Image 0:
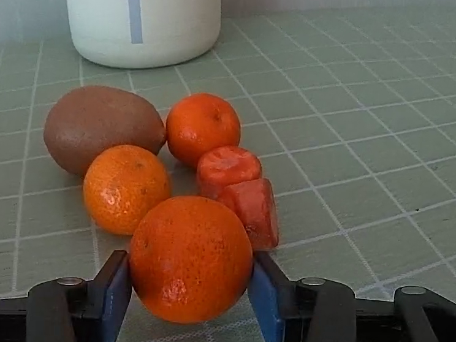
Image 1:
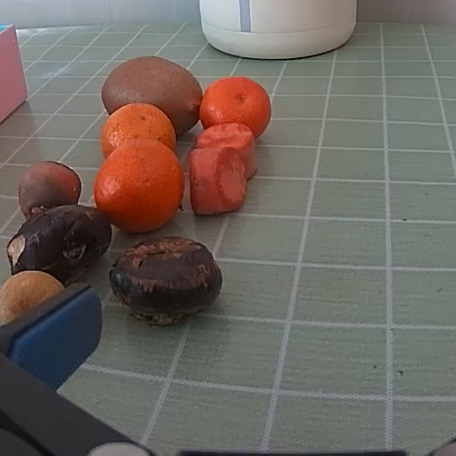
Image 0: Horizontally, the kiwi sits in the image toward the left.
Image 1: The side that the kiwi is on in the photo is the left.
